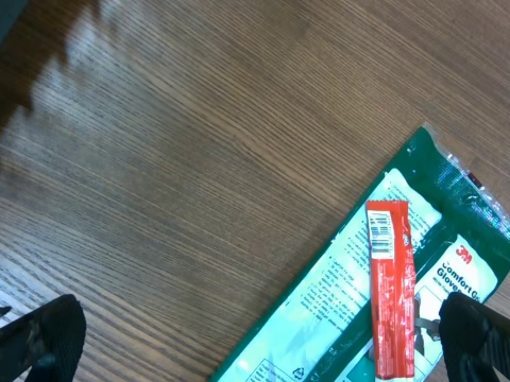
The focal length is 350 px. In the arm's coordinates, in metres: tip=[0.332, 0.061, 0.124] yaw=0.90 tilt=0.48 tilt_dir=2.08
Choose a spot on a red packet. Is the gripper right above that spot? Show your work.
Red packet: at (392, 263)
Spot straight below the gripper: (222, 239)
Error right in the image: about 0.110 m
Error up in the image: about -0.015 m
Image right, in the arm's axes = (cos(yaw), sin(yaw)) = (cos(0.90), sin(0.90)) = (0.622, 0.783)
Image up, in the arm's axes = (-sin(yaw), cos(yaw)) = (-0.783, 0.622)
Move = error right * image right + error up * image up = 0.110 * (0.622, 0.783) + (-0.015) * (-0.783, 0.622) = (0.080, 0.077) m
New position = tip + move = (0.332, 0.061) + (0.080, 0.077) = (0.412, 0.138) m
Length of the move = sqrt(0.080^2 + 0.077^2) = 0.111 m
Lined up (within 0.02 m)? 0.111 >= 0.02, so no
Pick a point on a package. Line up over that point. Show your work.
Package: at (307, 344)
Spot straight below the gripper: (222, 239)
Error right in the image: about 0.057 m
Error up in the image: about -0.071 m
Image right, in the arm's axes = (cos(yaw), sin(yaw)) = (cos(0.90), sin(0.90)) = (0.622, 0.783)
Image up, in the arm's axes = (-sin(yaw), cos(yaw)) = (-0.783, 0.622)
Move = error right * image right + error up * image up = 0.057 * (0.622, 0.783) + (-0.071) * (-0.783, 0.622) = (0.091, 0.000) m
New position = tip + move = (0.332, 0.061) + (0.091, 0.000) = (0.423, 0.061) m
Length of the move = sqrt(0.091^2 + 0.000^2) = 0.091 m
Lined up before moving (within 0.02 m)? 0.091 >= 0.02, so no
